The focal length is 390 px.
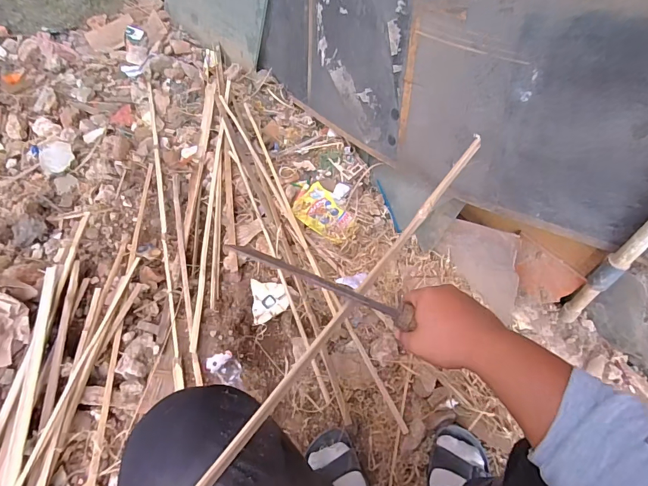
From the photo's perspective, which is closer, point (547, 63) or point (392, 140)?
point (547, 63)

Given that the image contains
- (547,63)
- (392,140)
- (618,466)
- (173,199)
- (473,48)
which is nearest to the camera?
(618,466)

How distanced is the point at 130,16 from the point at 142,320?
4.516ft

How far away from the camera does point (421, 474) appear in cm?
66.9

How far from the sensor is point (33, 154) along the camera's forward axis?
1161mm

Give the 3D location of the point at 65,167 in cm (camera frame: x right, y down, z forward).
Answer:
(-72.8, -21.2, 108.7)

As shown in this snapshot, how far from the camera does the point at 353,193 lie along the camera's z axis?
3.361 feet

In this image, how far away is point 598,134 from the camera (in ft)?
1.882

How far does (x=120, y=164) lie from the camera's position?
1.126 metres

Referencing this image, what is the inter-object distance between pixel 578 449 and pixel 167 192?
3.418 ft

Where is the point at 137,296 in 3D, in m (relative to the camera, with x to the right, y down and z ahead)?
(-0.424, 0.122, 0.878)

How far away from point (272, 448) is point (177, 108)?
3.845ft

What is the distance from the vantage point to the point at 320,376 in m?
0.771

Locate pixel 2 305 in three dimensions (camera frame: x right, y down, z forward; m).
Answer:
(-0.653, 0.128, 0.786)

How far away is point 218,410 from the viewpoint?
0.417 meters

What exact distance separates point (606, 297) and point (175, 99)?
1.327 m

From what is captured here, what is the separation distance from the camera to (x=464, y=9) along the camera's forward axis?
2.071 feet

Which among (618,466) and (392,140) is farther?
(392,140)

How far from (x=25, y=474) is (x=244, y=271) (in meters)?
0.521

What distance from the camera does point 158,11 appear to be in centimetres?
157.9

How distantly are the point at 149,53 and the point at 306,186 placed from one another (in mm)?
936

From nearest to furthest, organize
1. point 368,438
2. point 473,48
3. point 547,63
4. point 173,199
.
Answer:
point 547,63, point 473,48, point 368,438, point 173,199
